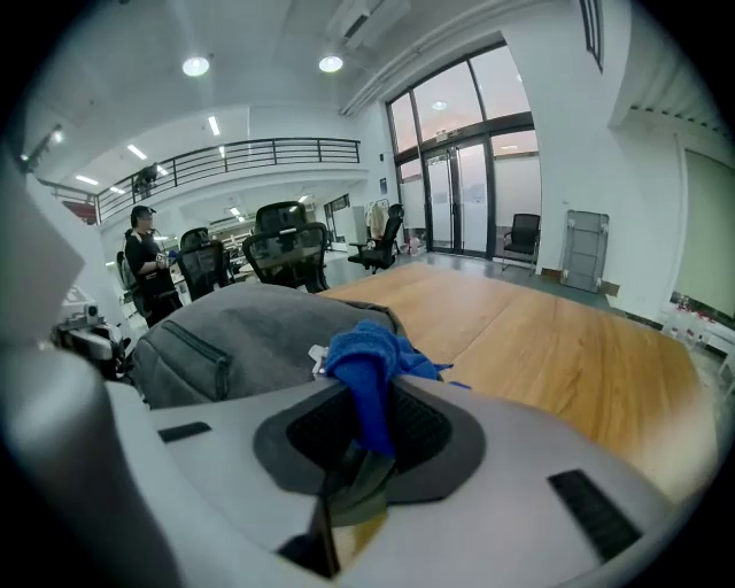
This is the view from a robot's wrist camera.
(1) Is the distance from the camera to the blue cloth located at (366, 365) smaller than the distance from the camera to the spot at (473, 230)? Return JSON.
Solution: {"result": true}
(2) Is it the spot at (268, 360) or the spot at (405, 151) that's farther from the camera? Return JSON.
Solution: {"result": "spot at (405, 151)"}
(3) Estimate the camera's range to the spot at (411, 246). I need it in cm. Return JSON.
Solution: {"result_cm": 433}
(4) Camera-to-spot at (301, 134) range in cm? Return JSON.
Solution: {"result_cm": 382}
(5) From the camera, how far is the spot at (386, 264) in cm? Return JSON.
Solution: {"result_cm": 226}
(6) i need the depth for the spot at (414, 230)
I need it in cm. Return JSON.
Solution: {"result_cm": 477}
(7) The spot at (386, 264) from the blue cloth located at (366, 365), distance in cm? Return JSON.
Solution: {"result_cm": 220}
(8) Calculate the distance from the spot at (411, 246) to the spot at (473, 230). I need it in cm. Return JSON.
Solution: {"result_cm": 155}
